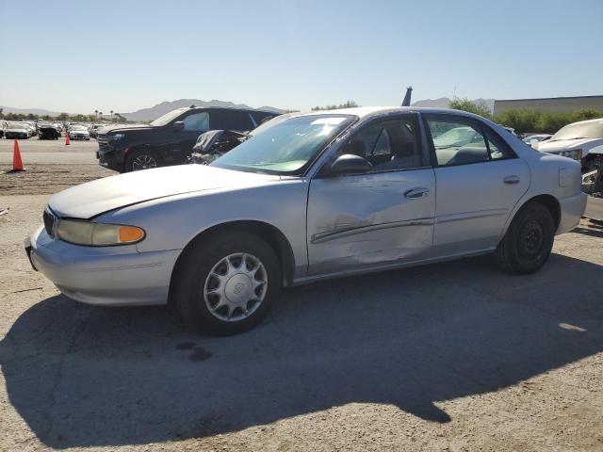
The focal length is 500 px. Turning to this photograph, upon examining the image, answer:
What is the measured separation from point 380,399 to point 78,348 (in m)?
1.90

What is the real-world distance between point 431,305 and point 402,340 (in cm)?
77

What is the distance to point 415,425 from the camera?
246 cm

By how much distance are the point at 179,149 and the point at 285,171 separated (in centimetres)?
763

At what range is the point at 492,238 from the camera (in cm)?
462

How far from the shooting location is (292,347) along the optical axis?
3293 millimetres

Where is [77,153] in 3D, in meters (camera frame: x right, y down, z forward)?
(-10.09, -3.29, 22.66)

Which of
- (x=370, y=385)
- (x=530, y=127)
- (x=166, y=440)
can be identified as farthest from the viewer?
(x=530, y=127)

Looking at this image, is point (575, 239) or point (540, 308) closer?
point (540, 308)

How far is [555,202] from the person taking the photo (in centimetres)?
496

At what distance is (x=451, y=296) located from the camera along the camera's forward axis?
4.32 meters

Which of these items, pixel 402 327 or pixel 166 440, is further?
pixel 402 327

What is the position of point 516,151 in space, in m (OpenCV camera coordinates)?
(2.03, -0.71, 4.74)

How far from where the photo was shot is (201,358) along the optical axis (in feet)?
10.2

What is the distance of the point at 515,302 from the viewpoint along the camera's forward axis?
4.20m

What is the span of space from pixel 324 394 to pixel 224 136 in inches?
260

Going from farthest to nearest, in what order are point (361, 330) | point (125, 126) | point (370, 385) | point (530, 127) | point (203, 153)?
point (530, 127) → point (125, 126) → point (203, 153) → point (361, 330) → point (370, 385)

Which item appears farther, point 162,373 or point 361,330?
point 361,330

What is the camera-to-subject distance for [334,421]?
2.48 meters

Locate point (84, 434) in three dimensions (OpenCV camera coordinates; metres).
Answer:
(-1.00, 0.97, 2.32)

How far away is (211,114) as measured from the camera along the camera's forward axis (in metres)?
11.2

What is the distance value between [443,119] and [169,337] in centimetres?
295

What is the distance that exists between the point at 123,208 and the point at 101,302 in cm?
60
